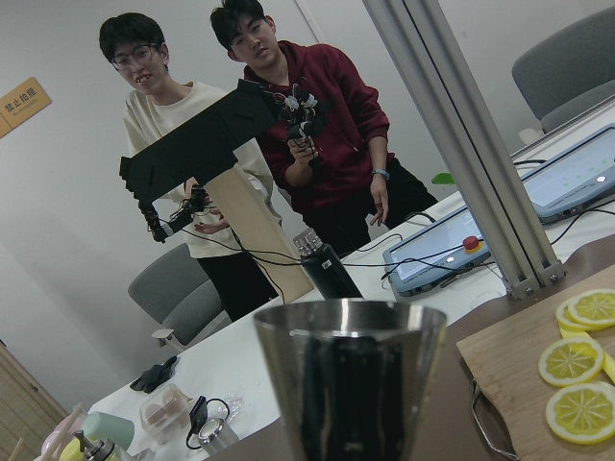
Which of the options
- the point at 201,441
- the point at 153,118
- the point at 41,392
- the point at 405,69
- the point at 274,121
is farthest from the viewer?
the point at 41,392

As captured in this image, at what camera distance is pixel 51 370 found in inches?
104.34

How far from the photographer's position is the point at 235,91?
106.5 cm

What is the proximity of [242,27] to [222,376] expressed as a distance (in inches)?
45.97

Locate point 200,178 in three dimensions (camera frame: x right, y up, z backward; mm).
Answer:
(-272, 139, -1129)

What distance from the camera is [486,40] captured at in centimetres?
231.2

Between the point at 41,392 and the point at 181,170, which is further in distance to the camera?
the point at 41,392

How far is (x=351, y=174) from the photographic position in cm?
161.3

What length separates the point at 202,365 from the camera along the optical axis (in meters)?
1.201

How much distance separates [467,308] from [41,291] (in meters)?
2.504

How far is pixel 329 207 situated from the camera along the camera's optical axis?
65.03 inches

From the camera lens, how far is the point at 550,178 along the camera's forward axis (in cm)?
94.8

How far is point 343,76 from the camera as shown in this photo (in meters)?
1.658

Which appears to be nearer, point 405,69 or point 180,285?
point 405,69

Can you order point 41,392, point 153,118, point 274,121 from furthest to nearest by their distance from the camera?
point 41,392
point 153,118
point 274,121

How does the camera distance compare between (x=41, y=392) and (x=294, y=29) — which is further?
(x=294, y=29)

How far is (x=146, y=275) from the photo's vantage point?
7.268 feet

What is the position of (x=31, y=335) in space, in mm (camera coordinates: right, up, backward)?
(-1606, -596, -2584)

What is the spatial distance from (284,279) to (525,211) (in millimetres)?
773

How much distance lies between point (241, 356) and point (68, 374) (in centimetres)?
207.5

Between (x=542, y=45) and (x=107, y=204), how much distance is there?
217.3 cm

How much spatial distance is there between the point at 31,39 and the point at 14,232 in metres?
1.008

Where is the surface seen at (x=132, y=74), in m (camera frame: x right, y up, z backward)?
(-0.625, 0.565, -1.589)
